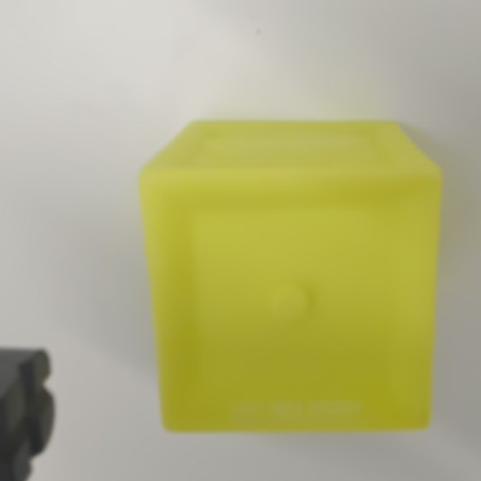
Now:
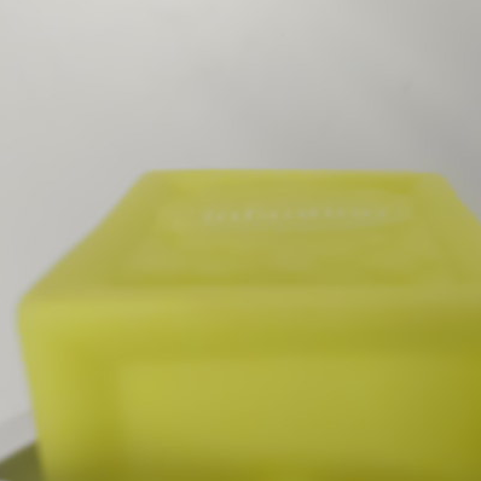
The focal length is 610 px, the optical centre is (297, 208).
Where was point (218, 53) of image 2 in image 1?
[122, 75]
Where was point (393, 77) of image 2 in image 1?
out of view
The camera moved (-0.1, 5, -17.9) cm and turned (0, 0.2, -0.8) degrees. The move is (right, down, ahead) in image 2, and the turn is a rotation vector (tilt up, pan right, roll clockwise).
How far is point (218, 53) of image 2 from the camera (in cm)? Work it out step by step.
Match in image 1: (122, 75)
Lens distortion: small
Corrected for the turn = (122, 75) rotated by (0, -0.2, 0.8) degrees = (122, 72)
Parallax in x = 122 - 218 = -96 px
Pixels from centre = 122 - 297 = -175 px
Depth = (focal length · move right - pixels from centre · move ahead) / parallax = (610 · (-0.1) - (-175) · (-17.9)) / (-96) = (-61 - 3132.5) / (-96) = -3193.5 / (-96) = 33.3 cm
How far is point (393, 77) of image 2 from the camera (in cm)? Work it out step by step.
Match in image 1: out of view, so can't triangulate
Depth ≈ 34.0 cm
